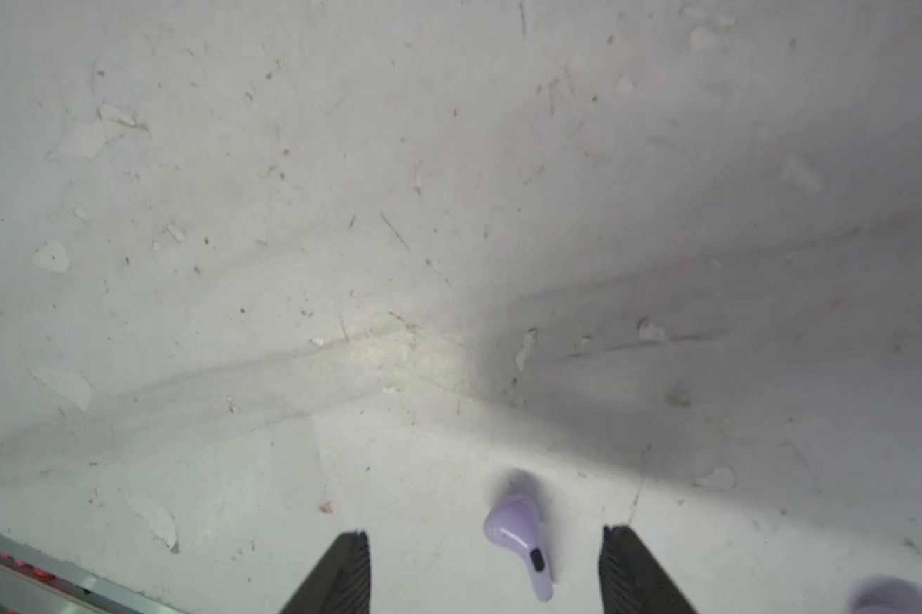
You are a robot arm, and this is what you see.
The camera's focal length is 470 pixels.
How far ahead of the fingertips is the lilac earbud at (514, 520), measured along the gripper's pointing direction? Reply in plain English. Approximately 0.026 m.
Is the lilac earbud at (514, 520) on the gripper's right or left side? Reply in plain English. The answer is right.
